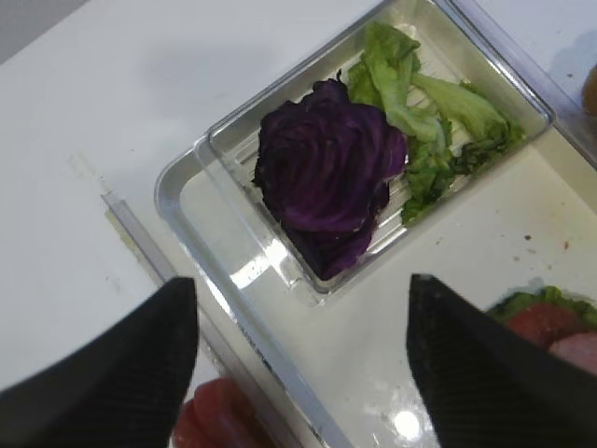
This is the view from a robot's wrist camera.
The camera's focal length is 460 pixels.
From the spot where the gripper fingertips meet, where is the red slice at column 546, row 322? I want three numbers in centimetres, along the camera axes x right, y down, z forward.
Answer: 15.3, 4.7, 16.7
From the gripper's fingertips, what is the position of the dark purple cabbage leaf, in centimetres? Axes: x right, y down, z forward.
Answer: 1.9, -6.1, 17.5
